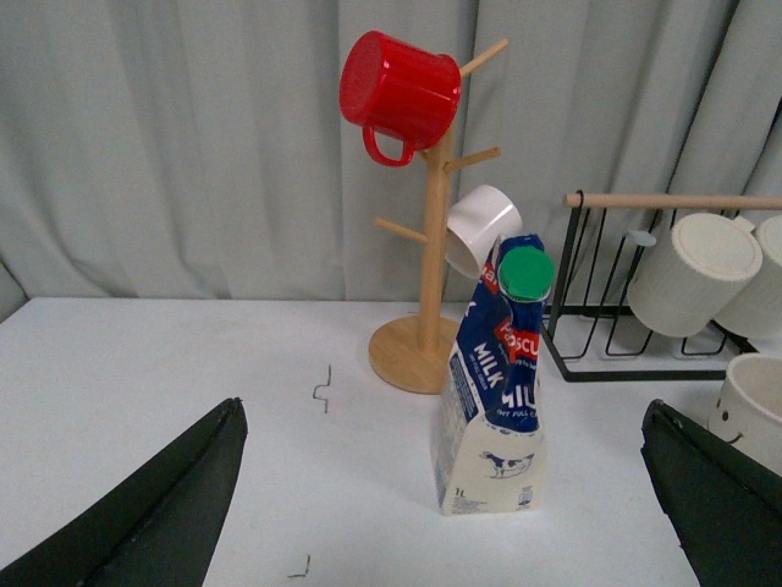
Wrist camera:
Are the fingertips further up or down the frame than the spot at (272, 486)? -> up
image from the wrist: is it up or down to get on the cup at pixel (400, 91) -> up
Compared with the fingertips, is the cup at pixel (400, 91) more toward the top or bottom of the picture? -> top
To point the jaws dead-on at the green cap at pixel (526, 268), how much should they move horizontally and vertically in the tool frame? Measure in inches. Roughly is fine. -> right by 3, then down by 2
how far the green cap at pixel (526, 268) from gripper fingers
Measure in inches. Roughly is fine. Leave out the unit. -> 8
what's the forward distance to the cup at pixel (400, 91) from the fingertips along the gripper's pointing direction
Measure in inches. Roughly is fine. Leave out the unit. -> 12
